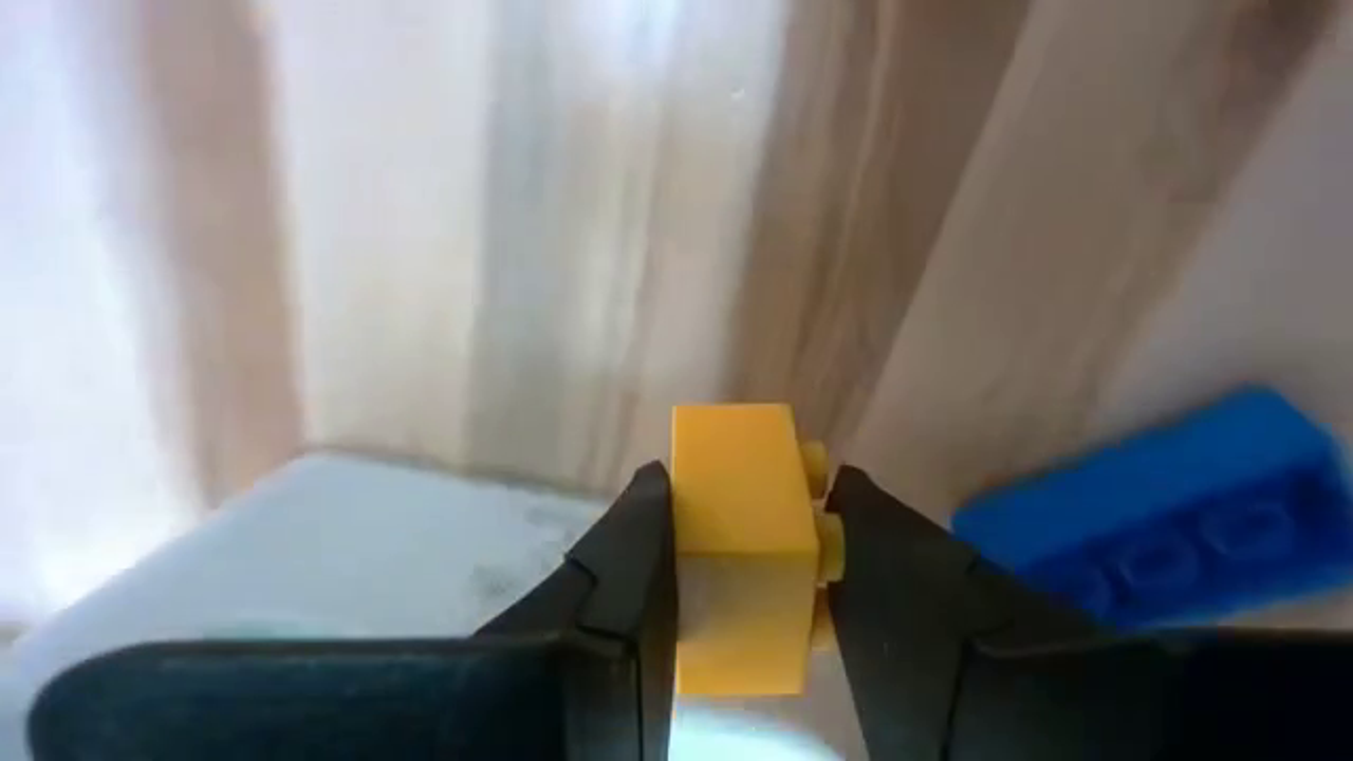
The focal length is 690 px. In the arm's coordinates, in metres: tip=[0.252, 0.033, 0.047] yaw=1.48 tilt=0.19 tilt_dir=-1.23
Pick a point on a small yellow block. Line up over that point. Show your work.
Small yellow block: at (745, 521)
Going straight down, the gripper lands at: (746, 506)
Gap right in the picture ≈ 0.001 m
Gap up in the picture ≈ 0.007 m (measured in the arm's xy plane; from this camera angle, the point appears below the landing spot)
Picture right, in the arm's axes = (cos(yaw), sin(yaw)) = (cos(1.48), sin(1.48)) = (0.091, 0.996)
Picture up, in the arm's axes = (-sin(yaw), cos(yaw)) = (-0.996, 0.091)
Move = gap right × picture right + gap up × picture up = 0.001 × (0.091, 0.996) + 0.007 × (-0.996, 0.091) = (-0.007, 0.002) m
Target = tip + move = (0.252, 0.033) + (-0.007, 0.002) = (0.245, 0.035) m
Distance to move = √((-0.007)² + 0.002²) = 0.007 m
Already lined up (within 0.02 m)? 0.007 < 0.02, so yes
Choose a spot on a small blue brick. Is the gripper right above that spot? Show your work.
Small blue brick: at (1187, 527)
Going straight down, the gripper lands at: (746, 506)
Gap right in the picture ≈ 0.079 m
Gap up in the picture ≈ -0.013 m
Picture right, in the arm's axes = (cos(yaw), sin(yaw)) = (cos(1.48), sin(1.48)) = (0.091, 0.996)
Picture up, in the arm's axes = (-sin(yaw), cos(yaw)) = (-0.996, 0.091)
Move = gap right × picture right + gap up × picture up = 0.079 × (0.091, 0.996) + (-0.013) × (-0.996, 0.091) = (0.020, 0.078) m
Target = tip + move = (0.252, 0.033) + (0.020, 0.078) = (0.272, 0.111) m
Distance to move = √(0.020² + 0.078²) = 0.081 m
Lined up (within 0.02 m)? 0.081 ≥ 0.02, so no
